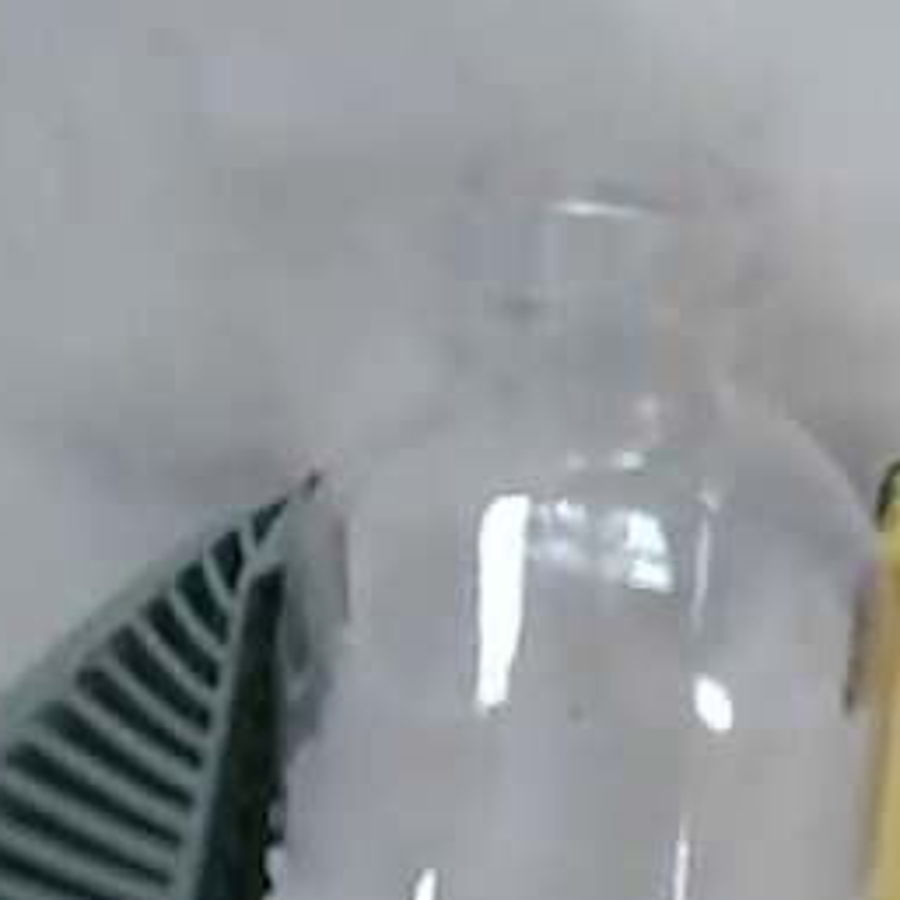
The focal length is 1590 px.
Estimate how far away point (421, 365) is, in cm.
12.5
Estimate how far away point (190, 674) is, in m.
0.12
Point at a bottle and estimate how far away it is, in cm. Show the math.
Pixel: (586, 733)
Endpoints: (284, 646), (854, 667)
Size in the image = √((854 - 284)² + (667 - 646)²) = 570 px
Real size ≈ 4.6 cm
Distance from the camera = focal length × real size / size in the image = 1590 × 4.6 / 570 = 12.8 cm
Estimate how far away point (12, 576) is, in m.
0.13
